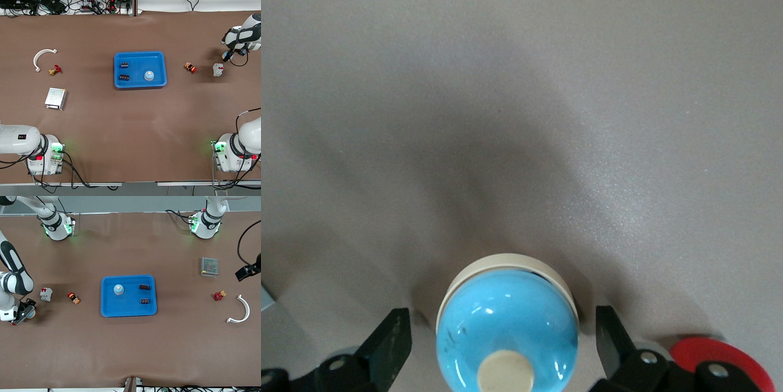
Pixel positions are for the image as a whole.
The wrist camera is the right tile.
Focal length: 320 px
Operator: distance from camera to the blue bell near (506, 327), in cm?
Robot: 11.2 centimetres
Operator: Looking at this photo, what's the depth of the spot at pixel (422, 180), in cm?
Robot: 13.9 centimetres
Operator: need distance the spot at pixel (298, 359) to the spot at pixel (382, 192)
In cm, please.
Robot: 9.3 centimetres
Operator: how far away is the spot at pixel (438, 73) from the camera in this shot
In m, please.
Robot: 0.133 metres
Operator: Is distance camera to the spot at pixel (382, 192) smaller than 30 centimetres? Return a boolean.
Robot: true
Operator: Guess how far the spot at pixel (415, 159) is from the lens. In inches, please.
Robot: 5.4 inches
